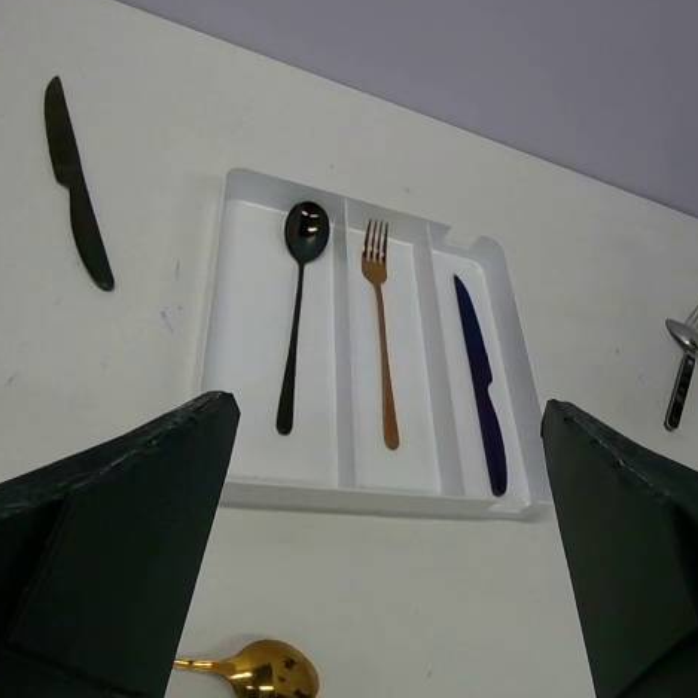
gap between jaw tips and the gold spoon? No need to be exact.
23 centimeters
Where along the depth axis is the copper fork at (x=377, y=229), counting from the camera? No need to be exact.
53 centimeters
Is the black knife at (x=63, y=151) at a distance of less than 80 centimeters from the tips of the gripper fingers?
yes
Which way should the end effector shift to line up with the copper fork at (x=377, y=229), left or right?
left
